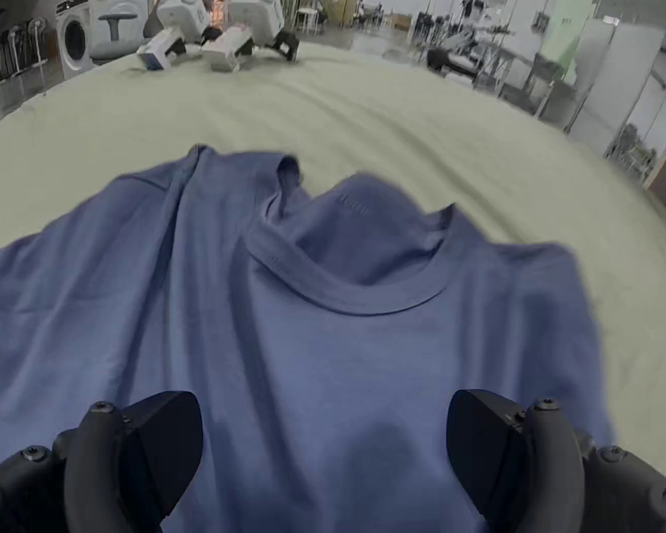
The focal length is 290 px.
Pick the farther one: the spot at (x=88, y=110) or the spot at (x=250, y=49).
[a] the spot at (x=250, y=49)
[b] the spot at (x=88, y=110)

[a] the spot at (x=250, y=49)

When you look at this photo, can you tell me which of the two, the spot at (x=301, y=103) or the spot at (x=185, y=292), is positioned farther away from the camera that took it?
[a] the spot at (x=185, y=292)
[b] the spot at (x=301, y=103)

[b] the spot at (x=301, y=103)

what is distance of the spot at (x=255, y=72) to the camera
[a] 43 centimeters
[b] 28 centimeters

[a] 43 centimeters

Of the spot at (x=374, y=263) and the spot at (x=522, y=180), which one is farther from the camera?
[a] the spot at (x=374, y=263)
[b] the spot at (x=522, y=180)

[b] the spot at (x=522, y=180)

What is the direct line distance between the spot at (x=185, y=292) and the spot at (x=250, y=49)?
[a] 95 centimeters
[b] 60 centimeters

[b] 60 centimeters

